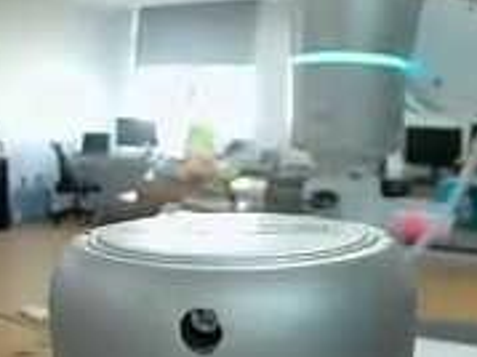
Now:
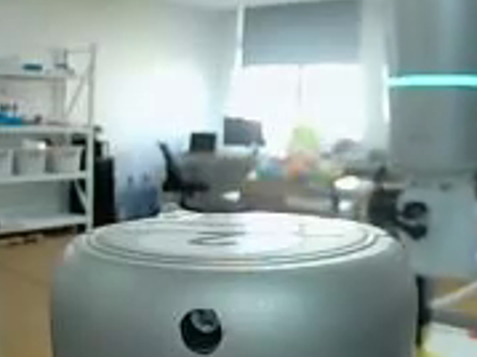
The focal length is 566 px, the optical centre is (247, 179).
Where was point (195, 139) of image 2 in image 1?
[88, 140]
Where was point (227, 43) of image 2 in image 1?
[121, 44]
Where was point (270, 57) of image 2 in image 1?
[164, 58]
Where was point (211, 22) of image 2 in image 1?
[106, 22]
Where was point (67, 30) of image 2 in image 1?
out of view
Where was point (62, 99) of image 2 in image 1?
out of view
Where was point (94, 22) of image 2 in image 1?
out of view
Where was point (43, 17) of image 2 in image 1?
out of view
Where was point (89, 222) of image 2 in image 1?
out of view
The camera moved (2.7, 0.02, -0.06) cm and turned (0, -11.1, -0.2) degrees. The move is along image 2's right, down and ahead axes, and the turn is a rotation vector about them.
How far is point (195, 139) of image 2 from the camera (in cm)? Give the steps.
In image 1: (88, 140)
Lens distortion: too large to triangulate
Estimated depth ≈ 610.8 cm
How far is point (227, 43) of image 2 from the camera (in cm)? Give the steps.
In image 1: (121, 44)
Lens distortion: too large to triangulate
Estimated depth ≈ 632.9 cm
